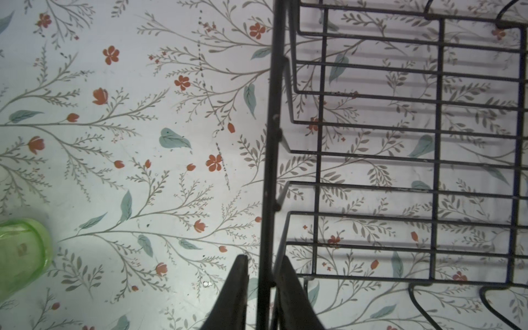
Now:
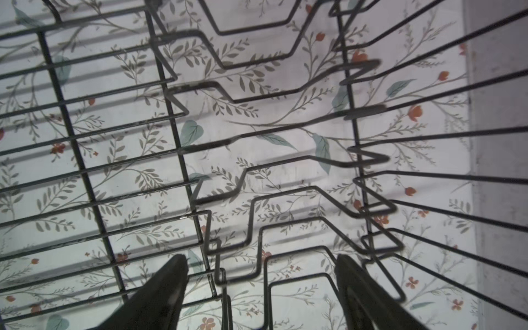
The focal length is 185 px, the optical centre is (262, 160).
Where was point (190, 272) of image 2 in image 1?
[389, 274]
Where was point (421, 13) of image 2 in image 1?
out of view
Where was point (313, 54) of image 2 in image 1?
out of view
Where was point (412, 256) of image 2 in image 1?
out of view
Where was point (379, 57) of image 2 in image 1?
out of view
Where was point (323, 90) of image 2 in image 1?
out of view
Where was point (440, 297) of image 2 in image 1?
out of view
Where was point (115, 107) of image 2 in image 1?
[371, 106]
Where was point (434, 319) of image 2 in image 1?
out of view
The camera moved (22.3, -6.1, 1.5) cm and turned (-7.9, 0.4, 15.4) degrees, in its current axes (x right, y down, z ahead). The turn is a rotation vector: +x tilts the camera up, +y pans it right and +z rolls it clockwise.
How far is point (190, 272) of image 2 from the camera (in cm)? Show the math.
In image 1: (389, 274)
Lens distortion: small, but non-square pixels can throw off triangulation
Depth ≈ 18.6 cm
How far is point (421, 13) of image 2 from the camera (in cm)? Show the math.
In image 1: out of view, so can't triangulate
Depth ≈ 17.4 cm
